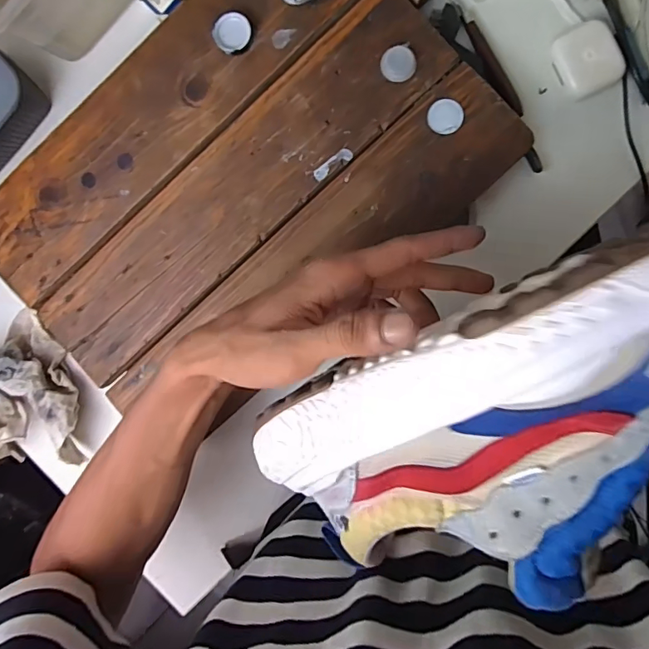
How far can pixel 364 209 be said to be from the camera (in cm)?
36.7

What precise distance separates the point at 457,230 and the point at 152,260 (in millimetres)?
264

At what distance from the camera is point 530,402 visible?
7.29 inches

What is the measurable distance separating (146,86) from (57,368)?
0.915ft

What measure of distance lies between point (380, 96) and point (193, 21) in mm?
168

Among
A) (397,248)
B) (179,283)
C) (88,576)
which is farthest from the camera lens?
(179,283)

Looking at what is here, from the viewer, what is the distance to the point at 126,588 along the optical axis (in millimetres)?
388

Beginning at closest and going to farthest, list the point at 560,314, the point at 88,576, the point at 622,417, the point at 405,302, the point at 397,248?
the point at 560,314
the point at 622,417
the point at 397,248
the point at 405,302
the point at 88,576

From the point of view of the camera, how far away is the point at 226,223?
1.256ft

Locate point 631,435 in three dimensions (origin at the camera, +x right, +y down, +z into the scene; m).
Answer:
(0.125, 0.042, 0.194)

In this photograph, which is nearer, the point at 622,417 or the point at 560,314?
the point at 560,314

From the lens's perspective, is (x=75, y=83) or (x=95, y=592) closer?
(x=95, y=592)

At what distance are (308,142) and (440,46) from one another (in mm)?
129

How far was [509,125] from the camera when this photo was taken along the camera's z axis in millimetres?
335

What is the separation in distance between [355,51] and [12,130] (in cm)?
32.1

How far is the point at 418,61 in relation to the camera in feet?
1.102

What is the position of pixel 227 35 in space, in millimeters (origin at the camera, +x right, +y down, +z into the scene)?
(-78, -233, 339)

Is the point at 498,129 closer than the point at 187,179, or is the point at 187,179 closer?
the point at 498,129

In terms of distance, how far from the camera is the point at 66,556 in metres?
0.342

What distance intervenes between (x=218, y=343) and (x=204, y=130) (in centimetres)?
21.2

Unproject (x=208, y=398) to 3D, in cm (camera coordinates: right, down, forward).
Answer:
(-6.9, 4.0, 29.3)

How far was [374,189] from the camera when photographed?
362 mm

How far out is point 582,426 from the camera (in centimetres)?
19.4
